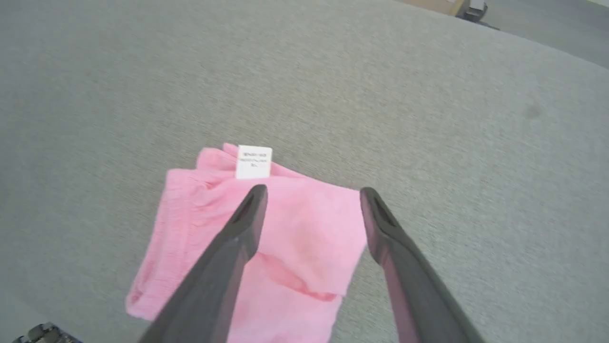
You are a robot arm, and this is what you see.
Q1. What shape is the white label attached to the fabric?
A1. Roughly square

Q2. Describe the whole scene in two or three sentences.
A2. A piece of pink fabric with a small white label lies on a plain grey surface. Two dark gripper fingers reach in from the bottom of the view, over the fabric. Small parts of other objects show at the top edge and in the bottom left corner.

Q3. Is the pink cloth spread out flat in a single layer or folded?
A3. The pink cloth is folded.

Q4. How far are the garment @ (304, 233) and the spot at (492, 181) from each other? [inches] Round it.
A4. 7in

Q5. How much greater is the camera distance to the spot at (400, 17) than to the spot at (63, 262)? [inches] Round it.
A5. 2in

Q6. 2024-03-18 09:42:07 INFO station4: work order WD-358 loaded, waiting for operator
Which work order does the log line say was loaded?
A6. WD-358

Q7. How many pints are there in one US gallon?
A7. There are 8 pints in one US gallon.

